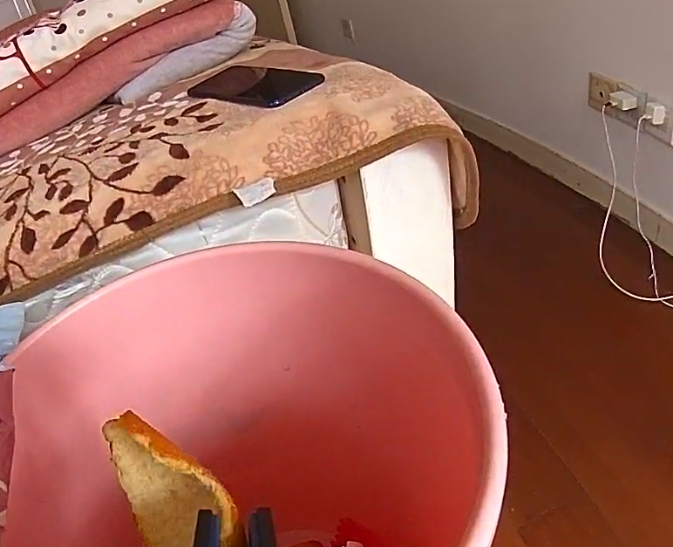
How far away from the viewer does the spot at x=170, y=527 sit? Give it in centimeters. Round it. Roughly 11 cm from the viewpoint.
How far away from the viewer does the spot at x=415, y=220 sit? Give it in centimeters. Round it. Roughly 53 cm from the viewpoint.
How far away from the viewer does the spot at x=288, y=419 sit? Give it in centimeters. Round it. Roughly 30 cm from the viewpoint.
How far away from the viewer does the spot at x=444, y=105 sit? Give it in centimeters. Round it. Roughly 173 cm from the viewpoint.
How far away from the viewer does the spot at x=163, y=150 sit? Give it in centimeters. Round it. Roughly 45 cm from the viewpoint.
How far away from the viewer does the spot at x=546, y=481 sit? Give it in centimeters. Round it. Roughly 66 cm from the viewpoint.
